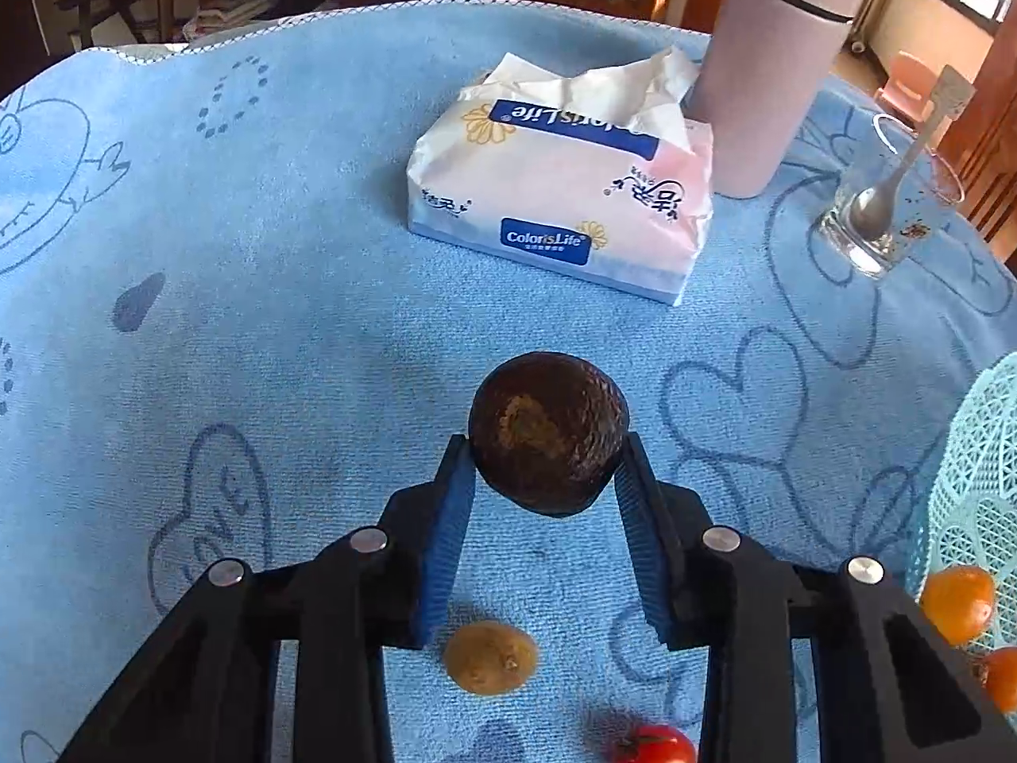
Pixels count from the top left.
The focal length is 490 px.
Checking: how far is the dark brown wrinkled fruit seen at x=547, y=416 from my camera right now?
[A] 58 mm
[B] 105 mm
B
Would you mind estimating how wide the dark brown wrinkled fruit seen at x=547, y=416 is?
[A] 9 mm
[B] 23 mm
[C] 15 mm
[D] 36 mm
D
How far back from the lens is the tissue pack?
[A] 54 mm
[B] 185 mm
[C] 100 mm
B
